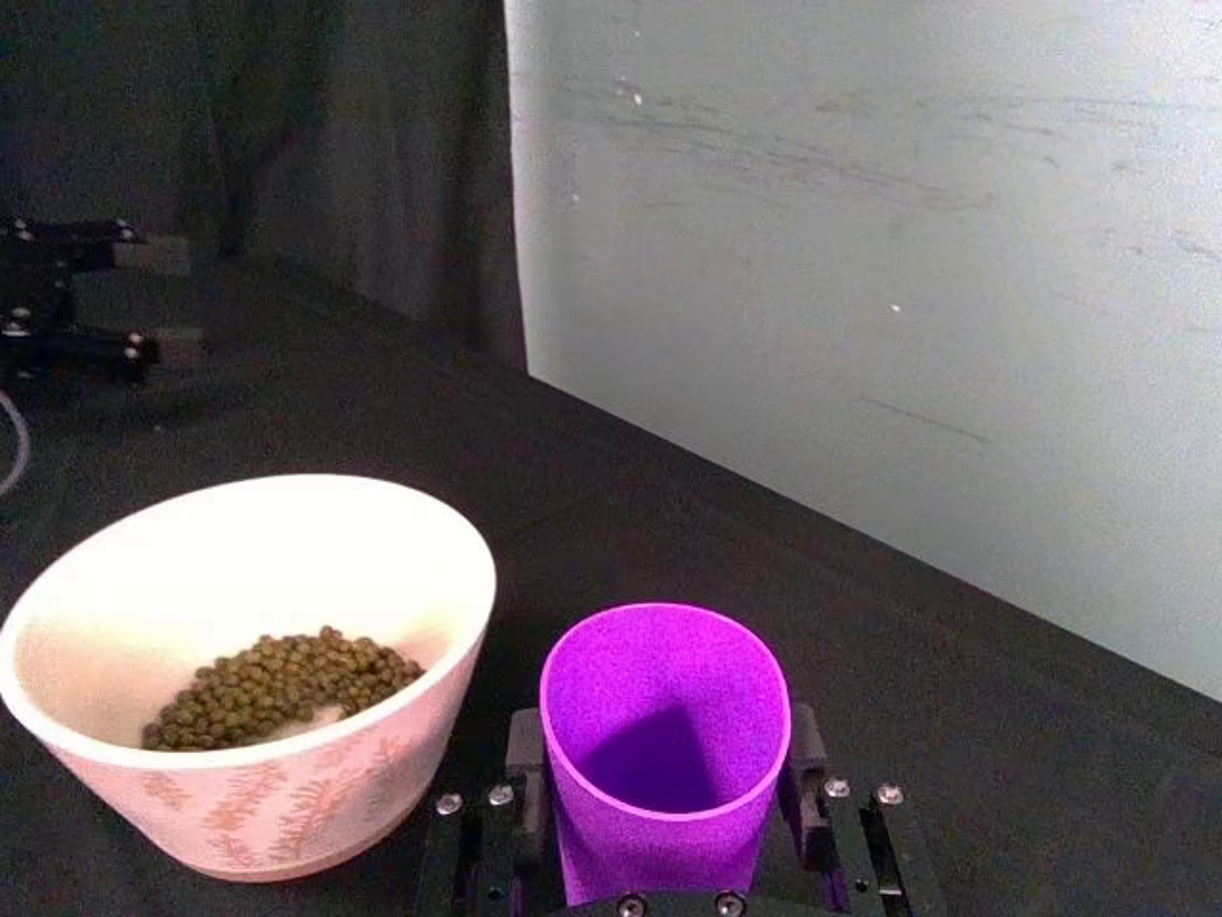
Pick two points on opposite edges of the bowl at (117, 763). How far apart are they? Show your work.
Physical span ≈ 12.8 cm
Edges: (114, 809), (419, 492)
Span in pixels = √((419 − 114)² + (809 − 492)²) = 440 px
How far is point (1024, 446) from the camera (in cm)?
62.1
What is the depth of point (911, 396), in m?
0.675
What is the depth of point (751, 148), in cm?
70.4
